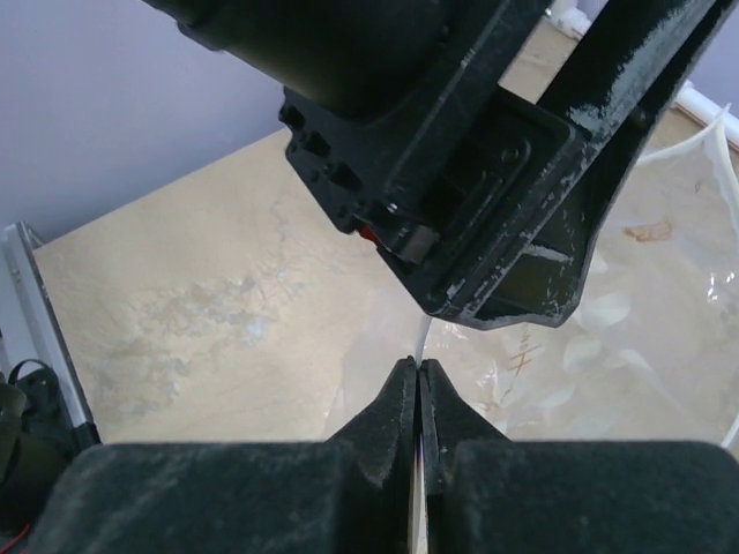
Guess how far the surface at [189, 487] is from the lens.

0.03 m

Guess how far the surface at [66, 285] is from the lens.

0.53 m

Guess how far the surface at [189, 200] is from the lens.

0.58 m

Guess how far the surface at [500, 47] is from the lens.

0.10 m

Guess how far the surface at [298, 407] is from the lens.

0.42 m

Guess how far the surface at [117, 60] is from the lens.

0.51 m

